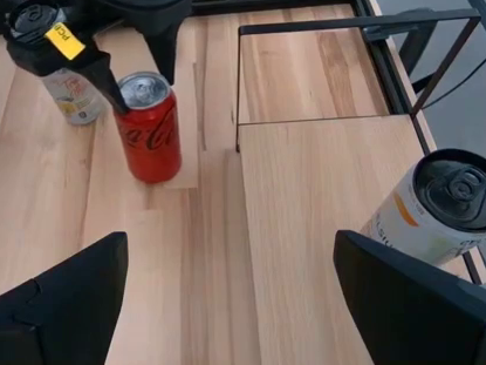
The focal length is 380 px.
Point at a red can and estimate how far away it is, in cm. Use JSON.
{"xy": [149, 124], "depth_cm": 37.7}
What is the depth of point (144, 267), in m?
0.418
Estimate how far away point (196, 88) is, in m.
0.538
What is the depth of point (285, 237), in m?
0.378
